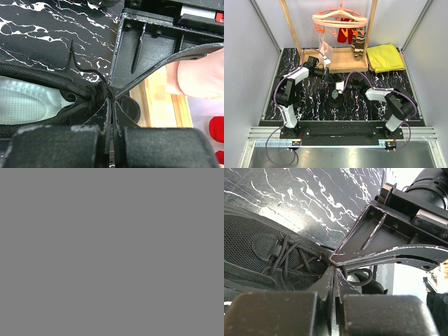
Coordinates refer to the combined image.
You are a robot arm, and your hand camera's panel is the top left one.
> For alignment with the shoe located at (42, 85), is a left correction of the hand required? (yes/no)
yes
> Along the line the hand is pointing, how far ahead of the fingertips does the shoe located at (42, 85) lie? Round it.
3 cm
